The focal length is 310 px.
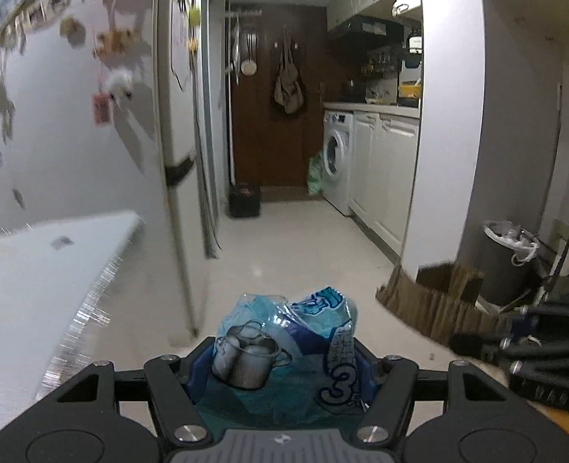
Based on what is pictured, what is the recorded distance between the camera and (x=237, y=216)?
241.2 centimetres

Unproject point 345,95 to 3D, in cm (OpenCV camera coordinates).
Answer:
(53.1, -119.7, 247.3)

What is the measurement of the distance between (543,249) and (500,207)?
26.6 cm

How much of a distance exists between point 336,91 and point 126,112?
96.72 inches

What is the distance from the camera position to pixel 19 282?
0.23 m

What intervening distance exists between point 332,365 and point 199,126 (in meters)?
1.59

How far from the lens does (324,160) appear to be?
2666 millimetres

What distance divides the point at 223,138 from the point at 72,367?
8.594 ft

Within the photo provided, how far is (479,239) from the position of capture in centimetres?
105.0

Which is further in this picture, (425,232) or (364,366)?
(425,232)

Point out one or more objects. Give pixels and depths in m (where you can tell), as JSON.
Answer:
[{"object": "cardboard", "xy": [427, 301]}, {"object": "crumpled blue plastic wrapper", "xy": [289, 338], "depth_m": 0.114}, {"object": "white table", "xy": [14, 301]}, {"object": "fridge", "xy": [175, 136], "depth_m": 0.935}, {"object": "white liner bag", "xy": [527, 251], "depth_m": 0.820}, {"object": "brown door", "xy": [274, 94], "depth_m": 2.713}]

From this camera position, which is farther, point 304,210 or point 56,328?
point 304,210

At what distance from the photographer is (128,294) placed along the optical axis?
0.31 m

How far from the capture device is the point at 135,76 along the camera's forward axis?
0.75 m

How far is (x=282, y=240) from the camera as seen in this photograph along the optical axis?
204.5 cm

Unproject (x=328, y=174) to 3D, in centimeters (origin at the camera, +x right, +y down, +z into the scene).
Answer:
(37.8, -50.1, 263.2)

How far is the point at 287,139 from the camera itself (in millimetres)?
2908

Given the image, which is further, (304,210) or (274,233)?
(304,210)
